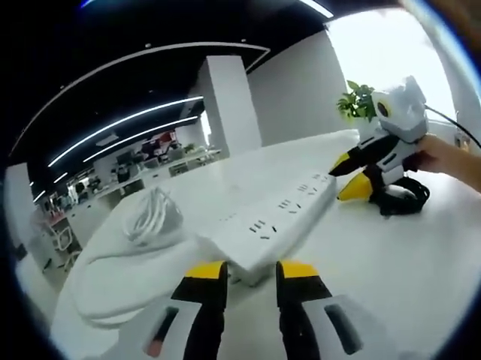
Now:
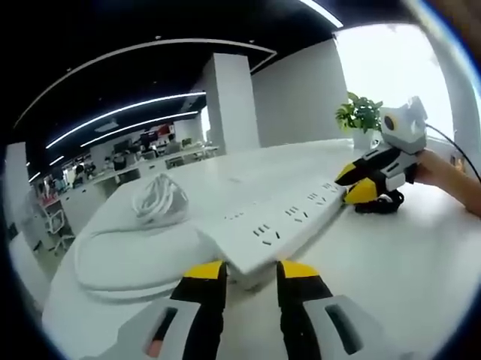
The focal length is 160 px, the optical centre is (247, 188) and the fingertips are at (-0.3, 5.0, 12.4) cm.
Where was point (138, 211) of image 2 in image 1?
[129, 234]
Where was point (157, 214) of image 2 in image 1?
[150, 235]
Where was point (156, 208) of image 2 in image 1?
[148, 228]
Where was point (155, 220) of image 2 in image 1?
[148, 242]
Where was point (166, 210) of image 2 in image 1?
[159, 229]
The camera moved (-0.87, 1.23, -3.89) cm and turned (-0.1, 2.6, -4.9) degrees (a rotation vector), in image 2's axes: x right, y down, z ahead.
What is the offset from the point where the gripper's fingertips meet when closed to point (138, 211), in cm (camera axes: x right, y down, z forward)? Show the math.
Match in image 1: (129, 234)
Lens distortion: too large to triangulate
Estimated depth ≈ 21.3 cm
Right of the camera ≈ -17.7 cm
Down from the camera ≈ 3.9 cm
From the fingertips = (right, down, depth) − fingertips = (-17.7, 3.9, 21.3) − (-0.3, 5.0, 12.4) = (-17.4, -1.1, 8.9) cm
Between the fingers? no
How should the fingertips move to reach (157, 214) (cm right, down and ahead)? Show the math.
Match in image 1: (150, 235)
Lens distortion: too large to triangulate
Estimated depth ≈ 21.5 cm
Right of the camera ≈ -13.9 cm
Down from the camera ≈ 4.1 cm
From the fingertips = (right, down, depth) − fingertips = (-13.9, 4.1, 21.5) − (-0.3, 5.0, 12.4) = (-13.6, -0.9, 9.1) cm
Between the fingers? no
